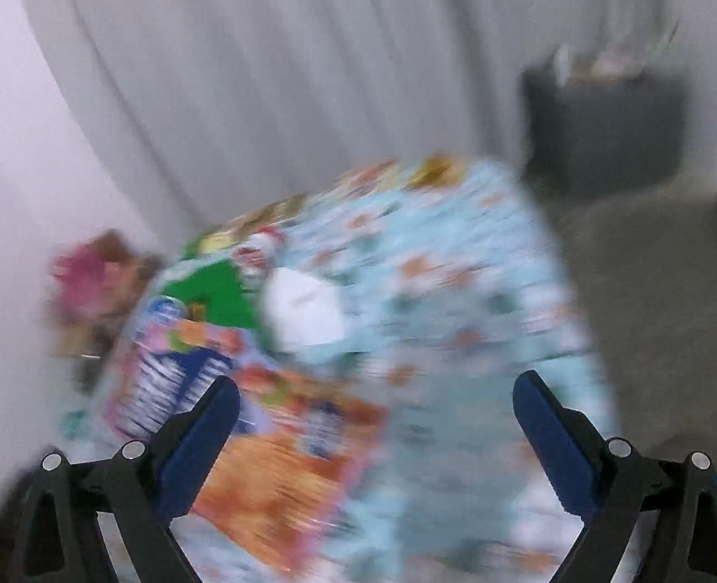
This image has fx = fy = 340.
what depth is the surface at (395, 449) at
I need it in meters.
About 0.215 meters.
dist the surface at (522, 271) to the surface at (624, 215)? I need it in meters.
approx 0.914 meters
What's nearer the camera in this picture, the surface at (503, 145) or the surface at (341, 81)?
The surface at (341, 81) is closer.
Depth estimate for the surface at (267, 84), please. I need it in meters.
Roughly 0.862 meters.
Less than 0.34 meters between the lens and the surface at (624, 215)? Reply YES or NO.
NO
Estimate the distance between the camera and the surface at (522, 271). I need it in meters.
0.275 meters, roughly.
